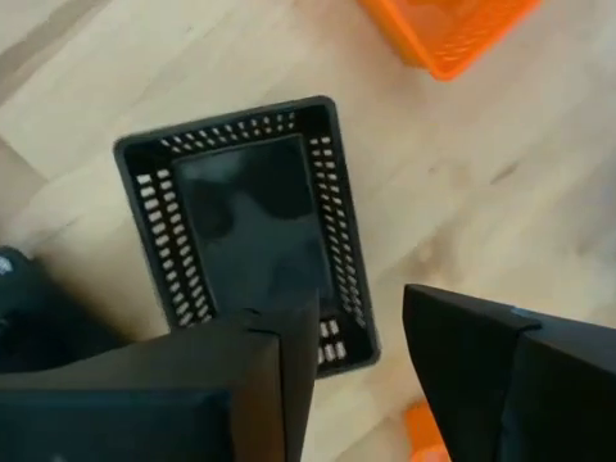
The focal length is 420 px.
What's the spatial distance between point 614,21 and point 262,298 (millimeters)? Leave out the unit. 296
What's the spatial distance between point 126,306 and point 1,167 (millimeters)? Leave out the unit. 112
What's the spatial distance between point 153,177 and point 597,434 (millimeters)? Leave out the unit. 226
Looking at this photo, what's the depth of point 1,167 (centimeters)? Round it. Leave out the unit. 25
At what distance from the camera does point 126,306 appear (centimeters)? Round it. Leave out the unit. 28
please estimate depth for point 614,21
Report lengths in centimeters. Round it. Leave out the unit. 27
